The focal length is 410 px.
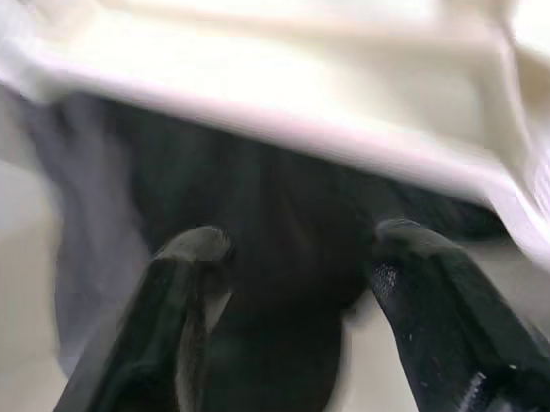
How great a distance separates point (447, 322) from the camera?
0.214 ft

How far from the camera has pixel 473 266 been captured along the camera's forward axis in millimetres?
72

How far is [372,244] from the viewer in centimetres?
9.6

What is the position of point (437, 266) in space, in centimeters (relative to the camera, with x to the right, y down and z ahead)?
(2.8, 1.0, 7.1)

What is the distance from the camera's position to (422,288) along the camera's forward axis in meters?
0.073

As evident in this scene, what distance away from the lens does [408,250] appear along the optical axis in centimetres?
7.7

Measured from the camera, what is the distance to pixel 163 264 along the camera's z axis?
0.234ft

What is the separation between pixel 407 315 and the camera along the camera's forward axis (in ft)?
0.261

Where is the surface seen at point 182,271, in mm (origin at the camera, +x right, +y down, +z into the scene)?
(-16, 11, 70)

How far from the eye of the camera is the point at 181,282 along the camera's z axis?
0.224 ft

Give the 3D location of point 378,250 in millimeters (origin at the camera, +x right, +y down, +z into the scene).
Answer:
(23, 10, 91)

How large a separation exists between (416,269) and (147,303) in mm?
47

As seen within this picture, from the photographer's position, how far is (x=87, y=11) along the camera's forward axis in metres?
0.248
